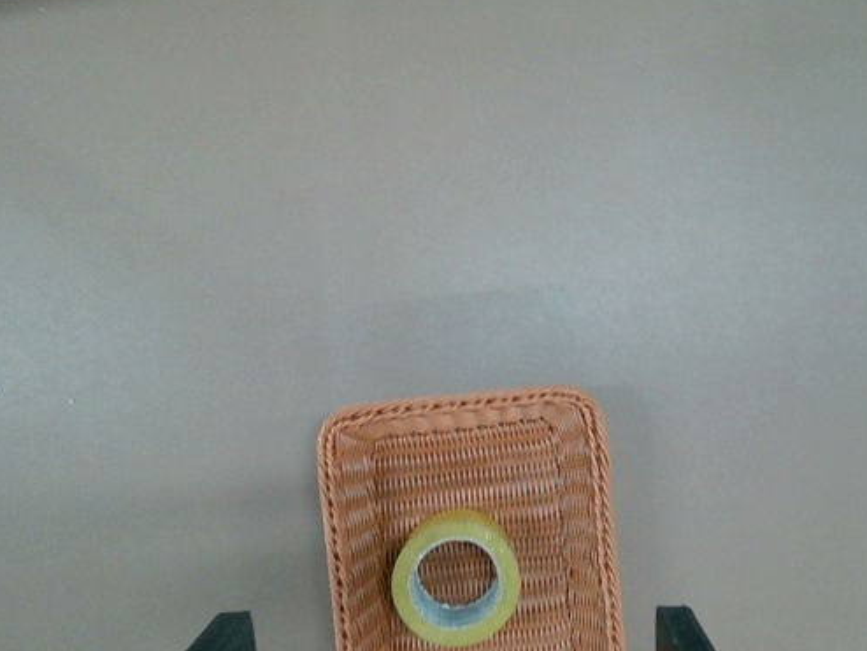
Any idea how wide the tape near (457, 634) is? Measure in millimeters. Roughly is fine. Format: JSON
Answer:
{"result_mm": 112}
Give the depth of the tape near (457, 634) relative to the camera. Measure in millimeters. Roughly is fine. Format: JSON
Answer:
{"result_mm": 597}
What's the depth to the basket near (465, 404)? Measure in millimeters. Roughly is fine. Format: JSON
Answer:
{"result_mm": 584}
